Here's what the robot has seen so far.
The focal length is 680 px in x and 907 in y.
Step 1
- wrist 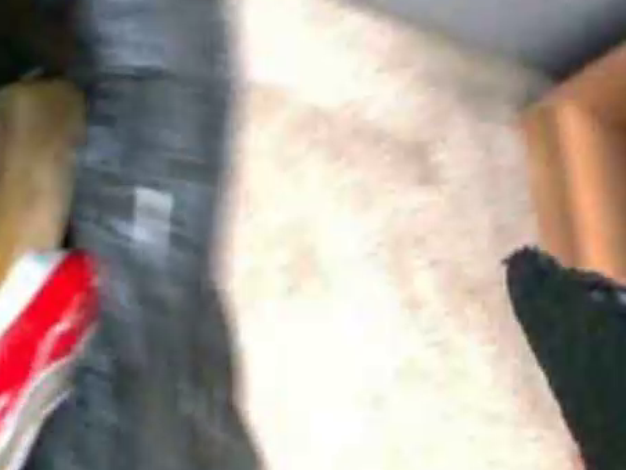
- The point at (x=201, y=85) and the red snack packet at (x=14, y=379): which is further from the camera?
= red snack packet at (x=14, y=379)
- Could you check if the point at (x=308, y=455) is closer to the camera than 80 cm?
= yes
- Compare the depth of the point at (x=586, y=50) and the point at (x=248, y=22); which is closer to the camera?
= point at (x=248, y=22)
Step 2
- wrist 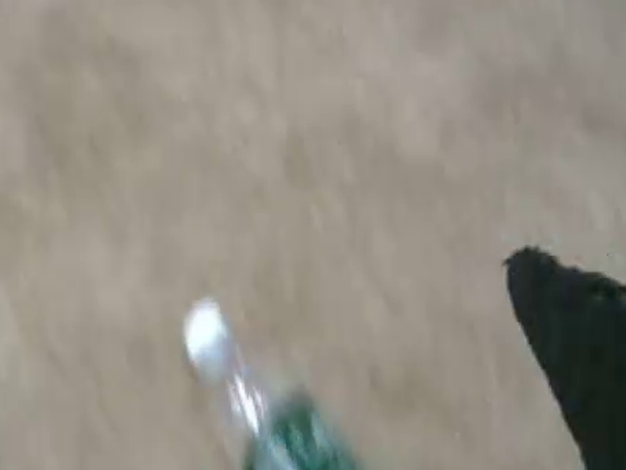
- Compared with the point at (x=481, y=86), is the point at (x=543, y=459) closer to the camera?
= yes
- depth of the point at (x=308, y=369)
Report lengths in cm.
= 49.5
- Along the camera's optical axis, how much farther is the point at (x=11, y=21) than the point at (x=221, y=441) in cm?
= 21.8
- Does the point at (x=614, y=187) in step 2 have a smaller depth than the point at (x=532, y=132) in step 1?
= yes
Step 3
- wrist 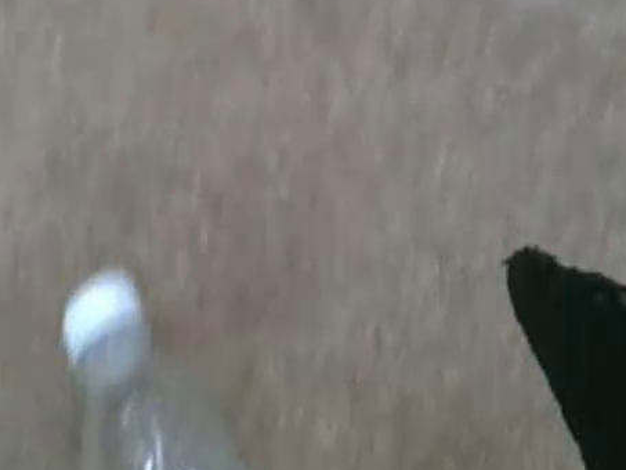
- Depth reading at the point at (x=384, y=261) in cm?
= 29.8
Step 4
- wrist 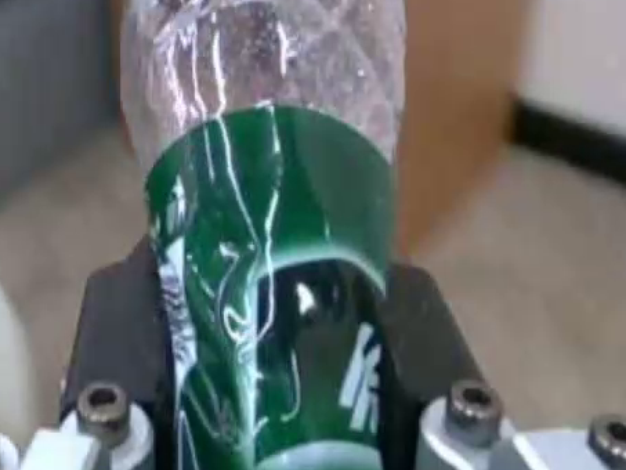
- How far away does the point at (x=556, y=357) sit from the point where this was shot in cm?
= 68.6
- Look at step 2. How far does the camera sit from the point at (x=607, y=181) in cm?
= 62.5
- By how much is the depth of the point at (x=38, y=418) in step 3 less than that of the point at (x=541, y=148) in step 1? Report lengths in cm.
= 78.5
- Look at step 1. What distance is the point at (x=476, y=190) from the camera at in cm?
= 95.2
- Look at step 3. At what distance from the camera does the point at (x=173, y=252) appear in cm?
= 28.9
